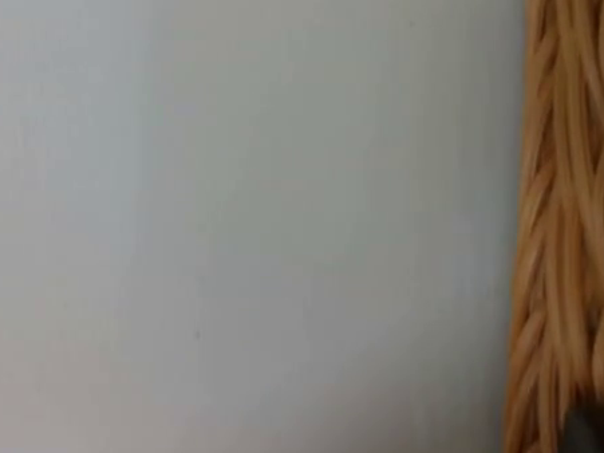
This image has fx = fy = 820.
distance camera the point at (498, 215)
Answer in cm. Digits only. 15.2
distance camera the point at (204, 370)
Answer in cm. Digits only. 13.7
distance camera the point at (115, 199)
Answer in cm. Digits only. 13.1
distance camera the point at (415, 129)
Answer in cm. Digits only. 14.6
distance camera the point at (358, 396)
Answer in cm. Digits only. 14.7
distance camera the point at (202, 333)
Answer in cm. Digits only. 13.6
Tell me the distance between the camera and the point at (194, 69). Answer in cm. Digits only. 13.5
